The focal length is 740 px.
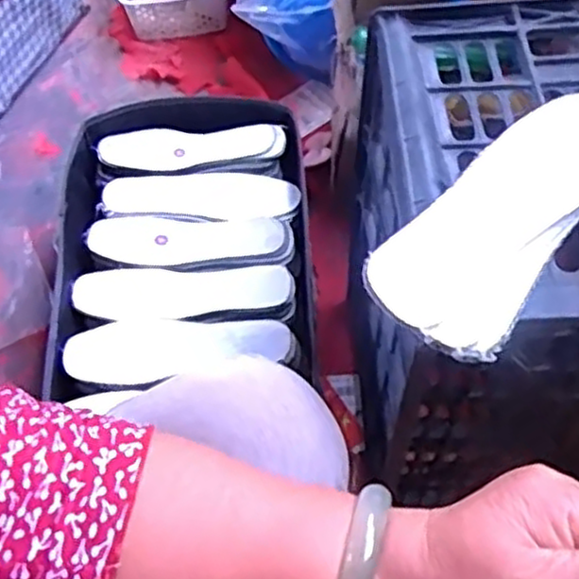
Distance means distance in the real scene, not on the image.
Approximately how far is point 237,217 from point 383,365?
0.240 metres

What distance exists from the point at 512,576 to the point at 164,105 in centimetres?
76.6

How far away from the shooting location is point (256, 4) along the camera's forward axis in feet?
3.355

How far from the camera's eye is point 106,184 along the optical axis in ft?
2.979

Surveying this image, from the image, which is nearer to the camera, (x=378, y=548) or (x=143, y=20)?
(x=378, y=548)

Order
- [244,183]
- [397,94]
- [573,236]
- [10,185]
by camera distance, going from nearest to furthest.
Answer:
[573,236]
[397,94]
[244,183]
[10,185]

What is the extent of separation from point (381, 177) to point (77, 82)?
75.8 cm

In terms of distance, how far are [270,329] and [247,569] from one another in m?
0.444

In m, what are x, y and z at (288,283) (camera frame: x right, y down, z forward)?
(-0.002, -0.007, 0.804)

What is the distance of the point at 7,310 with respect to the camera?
3.198 feet

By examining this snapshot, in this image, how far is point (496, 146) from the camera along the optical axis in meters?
0.480

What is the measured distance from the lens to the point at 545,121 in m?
0.494

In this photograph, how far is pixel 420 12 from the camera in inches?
22.24

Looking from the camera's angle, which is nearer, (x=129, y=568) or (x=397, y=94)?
(x=129, y=568)

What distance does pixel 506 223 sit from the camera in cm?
44.2

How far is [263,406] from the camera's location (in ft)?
1.313

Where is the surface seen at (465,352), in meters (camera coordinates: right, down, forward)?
(0.094, 0.033, 0.409)

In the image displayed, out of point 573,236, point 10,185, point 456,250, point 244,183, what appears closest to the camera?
point 456,250

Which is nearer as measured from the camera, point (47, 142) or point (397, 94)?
point (397, 94)

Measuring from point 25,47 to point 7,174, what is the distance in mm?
213

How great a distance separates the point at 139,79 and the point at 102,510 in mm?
1021

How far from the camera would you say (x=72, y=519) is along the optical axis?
1.067ft

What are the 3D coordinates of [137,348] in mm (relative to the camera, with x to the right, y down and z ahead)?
(-157, 59, 766)
